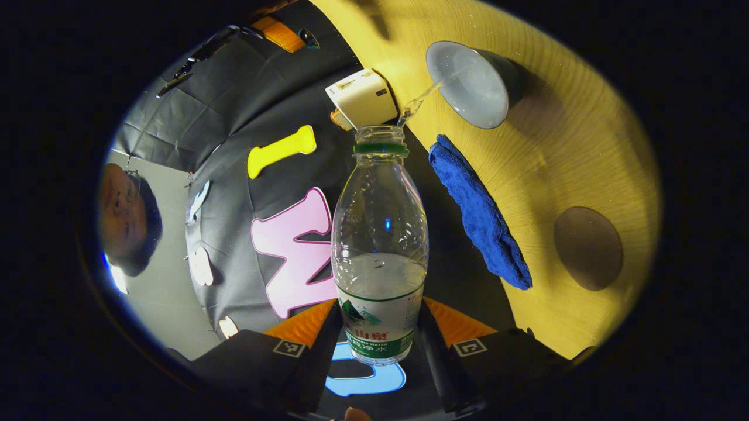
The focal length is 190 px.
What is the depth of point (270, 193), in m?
0.514
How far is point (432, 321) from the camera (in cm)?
10.0
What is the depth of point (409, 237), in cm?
9.8
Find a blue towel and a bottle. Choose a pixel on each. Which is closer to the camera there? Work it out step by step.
Blue towel: at (484, 224), depth ~ 29.0 cm
Bottle: at (381, 235), depth ~ 9.5 cm
Compare the depths: 9.5 < 29.0
Closer: bottle
